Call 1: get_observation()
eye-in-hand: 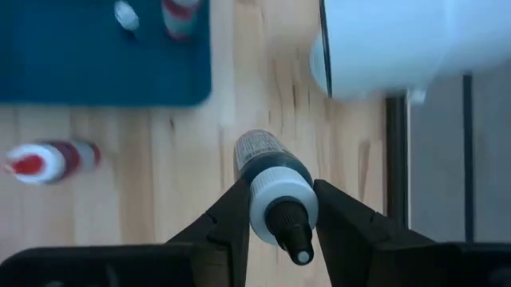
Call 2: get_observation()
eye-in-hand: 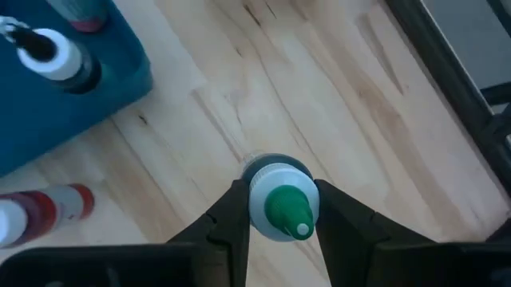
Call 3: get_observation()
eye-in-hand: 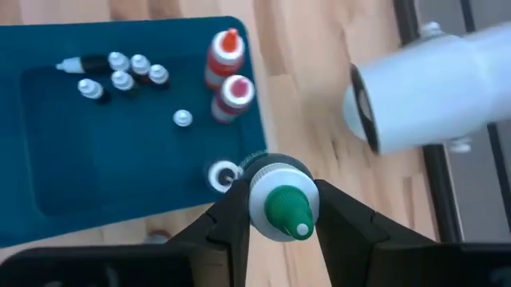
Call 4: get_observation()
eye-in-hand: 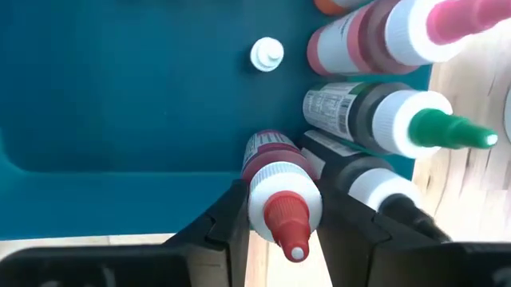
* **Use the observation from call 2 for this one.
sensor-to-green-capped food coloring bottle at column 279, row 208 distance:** 3.4 inches
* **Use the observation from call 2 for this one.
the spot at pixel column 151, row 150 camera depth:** 10.0 inches
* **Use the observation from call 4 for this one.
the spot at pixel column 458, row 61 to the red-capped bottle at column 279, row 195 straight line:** 8.4 inches
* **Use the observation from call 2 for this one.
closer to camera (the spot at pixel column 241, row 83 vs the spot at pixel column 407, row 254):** the spot at pixel column 407, row 254
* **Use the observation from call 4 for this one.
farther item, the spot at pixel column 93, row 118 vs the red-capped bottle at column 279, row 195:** the spot at pixel column 93, row 118
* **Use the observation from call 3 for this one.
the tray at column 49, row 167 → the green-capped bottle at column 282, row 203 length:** 12.0 inches
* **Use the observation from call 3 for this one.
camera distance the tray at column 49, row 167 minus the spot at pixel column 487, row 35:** 1.7 inches
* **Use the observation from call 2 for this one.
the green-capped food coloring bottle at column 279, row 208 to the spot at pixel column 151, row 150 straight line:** 7.8 inches
